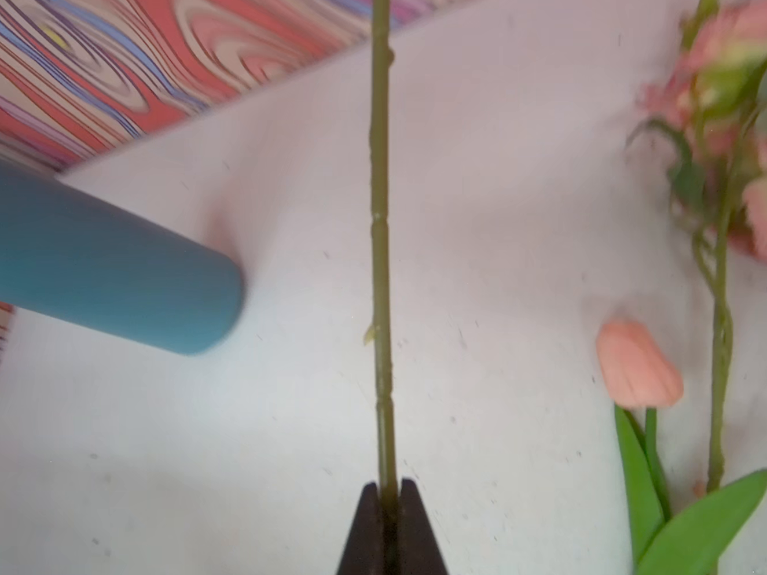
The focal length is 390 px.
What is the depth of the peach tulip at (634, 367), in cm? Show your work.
True span: about 3.3 cm
Endpoints: (607, 387), (659, 349)
Apparent span = sqrt((659 - 607)^2 + (387 - 349)^2) = 64 px
Distance = focal length * true span / apparent span = 390 * 3.3 / 64 = 20.1 cm
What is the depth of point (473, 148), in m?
0.328
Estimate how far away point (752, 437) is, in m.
0.202
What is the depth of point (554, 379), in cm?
25.0
